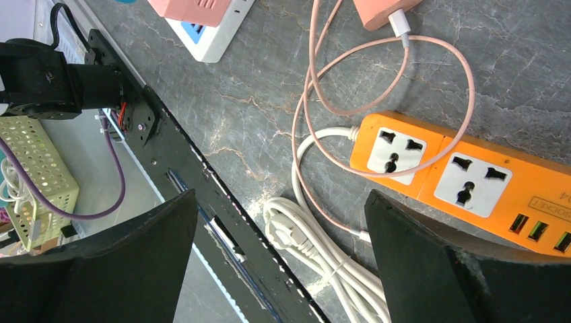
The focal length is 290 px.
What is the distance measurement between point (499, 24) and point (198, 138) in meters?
0.316

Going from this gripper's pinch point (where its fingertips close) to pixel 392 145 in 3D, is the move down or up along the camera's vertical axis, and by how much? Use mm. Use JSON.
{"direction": "up", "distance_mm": 29}

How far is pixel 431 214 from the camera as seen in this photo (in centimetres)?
22.9

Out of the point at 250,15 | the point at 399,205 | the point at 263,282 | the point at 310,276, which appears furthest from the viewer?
the point at 263,282

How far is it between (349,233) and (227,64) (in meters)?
0.220

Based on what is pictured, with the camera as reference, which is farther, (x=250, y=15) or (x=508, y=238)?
(x=250, y=15)

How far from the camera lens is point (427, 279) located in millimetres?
85

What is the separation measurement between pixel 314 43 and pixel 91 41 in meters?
0.409

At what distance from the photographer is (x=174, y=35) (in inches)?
14.08

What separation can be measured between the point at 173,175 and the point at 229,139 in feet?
0.415

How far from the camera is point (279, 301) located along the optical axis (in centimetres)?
35.2

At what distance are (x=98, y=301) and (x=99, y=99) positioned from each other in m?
0.415

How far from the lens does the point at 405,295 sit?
10.0cm

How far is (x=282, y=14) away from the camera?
0.268 meters

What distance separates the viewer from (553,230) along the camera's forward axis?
0.540 feet

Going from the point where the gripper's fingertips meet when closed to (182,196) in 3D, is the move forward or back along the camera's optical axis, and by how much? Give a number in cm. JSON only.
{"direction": "back", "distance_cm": 1.9}

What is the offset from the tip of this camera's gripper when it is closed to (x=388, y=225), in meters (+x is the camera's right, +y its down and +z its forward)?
(0.043, 0.008, -0.034)

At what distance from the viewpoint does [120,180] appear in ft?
1.691

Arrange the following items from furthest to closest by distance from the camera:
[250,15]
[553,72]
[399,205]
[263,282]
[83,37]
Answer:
[83,37]
[263,282]
[250,15]
[553,72]
[399,205]

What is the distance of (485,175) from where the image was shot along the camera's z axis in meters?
0.178

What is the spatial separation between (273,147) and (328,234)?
0.344 ft

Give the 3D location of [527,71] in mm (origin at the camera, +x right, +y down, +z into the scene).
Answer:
(152, -57, 180)

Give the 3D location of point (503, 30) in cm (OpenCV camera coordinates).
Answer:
(13.9, -8.3, 18.2)

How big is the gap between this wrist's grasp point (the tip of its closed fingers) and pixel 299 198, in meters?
0.147

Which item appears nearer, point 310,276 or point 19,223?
point 310,276

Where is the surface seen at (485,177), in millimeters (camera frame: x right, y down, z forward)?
(124, 9, 178)

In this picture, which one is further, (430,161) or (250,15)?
(250,15)
